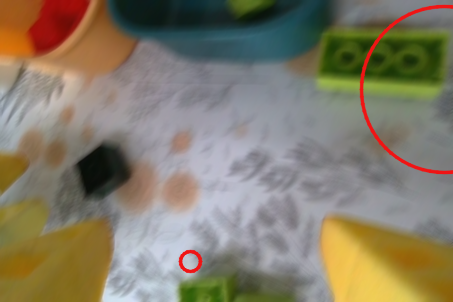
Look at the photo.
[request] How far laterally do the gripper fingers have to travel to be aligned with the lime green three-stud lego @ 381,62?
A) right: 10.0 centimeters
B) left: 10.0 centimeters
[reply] A)
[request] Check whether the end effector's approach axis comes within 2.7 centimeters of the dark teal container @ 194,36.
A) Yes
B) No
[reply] B)
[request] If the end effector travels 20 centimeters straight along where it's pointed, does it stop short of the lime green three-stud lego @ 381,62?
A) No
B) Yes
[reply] A)
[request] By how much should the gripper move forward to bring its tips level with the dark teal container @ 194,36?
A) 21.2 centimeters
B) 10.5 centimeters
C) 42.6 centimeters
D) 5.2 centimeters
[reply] B)
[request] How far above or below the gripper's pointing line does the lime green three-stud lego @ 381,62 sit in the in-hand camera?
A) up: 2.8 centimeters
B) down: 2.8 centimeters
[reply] A)
